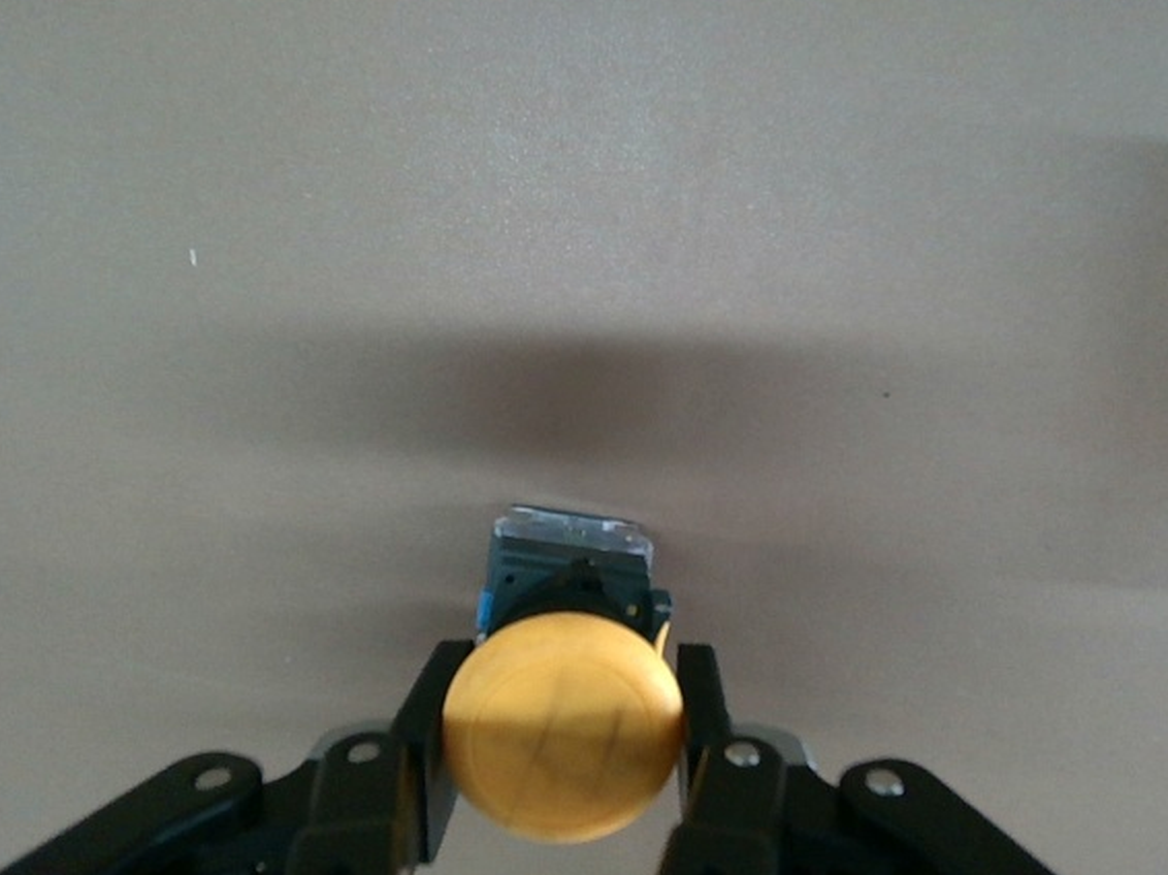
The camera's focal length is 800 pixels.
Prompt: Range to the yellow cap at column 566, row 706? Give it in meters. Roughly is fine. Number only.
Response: 0.12

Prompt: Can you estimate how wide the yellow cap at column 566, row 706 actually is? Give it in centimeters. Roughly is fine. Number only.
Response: 4

